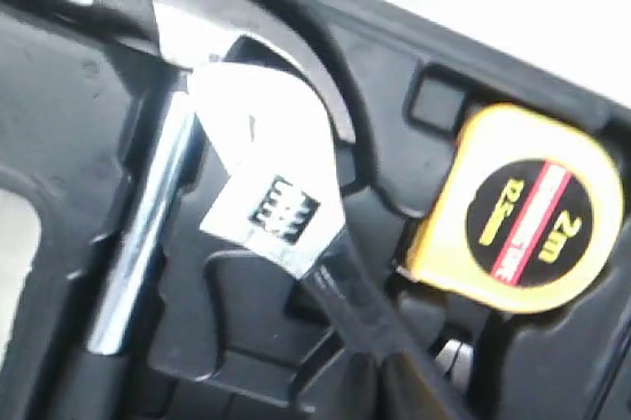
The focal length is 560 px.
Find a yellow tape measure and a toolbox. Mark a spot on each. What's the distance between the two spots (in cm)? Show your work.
Yellow tape measure: at (519, 234), depth ≈ 18.2 cm
Toolbox: at (70, 126), depth ≈ 16.4 cm
Gap across the image ≈ 13.8 cm
Depth gap = 18.2 - 16.4 = 1.8 cm
Distance = sqrt(gap across the image^2 + depth gap^2) = sqrt(13.8^2 + 1.8^2) = 13.9 cm
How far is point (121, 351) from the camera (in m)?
0.183
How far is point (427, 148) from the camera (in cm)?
17.5
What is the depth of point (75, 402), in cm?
18.1
